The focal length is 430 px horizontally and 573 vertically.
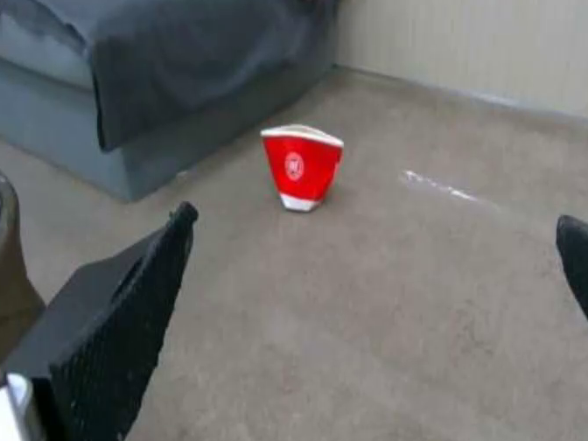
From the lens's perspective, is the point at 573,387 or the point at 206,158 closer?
the point at 573,387

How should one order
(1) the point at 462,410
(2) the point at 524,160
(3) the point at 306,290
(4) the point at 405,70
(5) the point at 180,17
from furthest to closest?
(4) the point at 405,70 > (2) the point at 524,160 > (5) the point at 180,17 > (3) the point at 306,290 > (1) the point at 462,410

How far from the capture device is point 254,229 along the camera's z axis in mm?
759

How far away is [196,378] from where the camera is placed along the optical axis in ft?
1.777

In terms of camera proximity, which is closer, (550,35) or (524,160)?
(524,160)

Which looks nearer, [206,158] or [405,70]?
[206,158]

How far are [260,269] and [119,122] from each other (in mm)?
292

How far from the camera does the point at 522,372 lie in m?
0.496

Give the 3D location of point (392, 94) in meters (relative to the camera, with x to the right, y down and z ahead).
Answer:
(0.271, -0.258, 1.160)

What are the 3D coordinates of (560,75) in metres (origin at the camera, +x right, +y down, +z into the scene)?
(0.650, -0.267, 0.979)

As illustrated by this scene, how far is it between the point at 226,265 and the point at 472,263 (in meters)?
0.390

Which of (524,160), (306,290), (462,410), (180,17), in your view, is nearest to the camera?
(462,410)

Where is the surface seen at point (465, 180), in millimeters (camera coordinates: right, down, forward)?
(344, -60, 826)

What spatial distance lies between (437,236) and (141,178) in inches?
21.48

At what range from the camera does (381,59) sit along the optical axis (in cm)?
123.5

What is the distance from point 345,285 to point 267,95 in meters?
0.538

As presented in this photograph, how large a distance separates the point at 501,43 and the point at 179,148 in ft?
2.614

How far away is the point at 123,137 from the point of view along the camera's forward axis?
74.7 centimetres

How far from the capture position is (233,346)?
0.573 metres

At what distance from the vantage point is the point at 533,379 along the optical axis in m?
0.488

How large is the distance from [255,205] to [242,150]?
0.187m

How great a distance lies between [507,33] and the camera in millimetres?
1018

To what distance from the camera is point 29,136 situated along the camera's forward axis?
983 millimetres
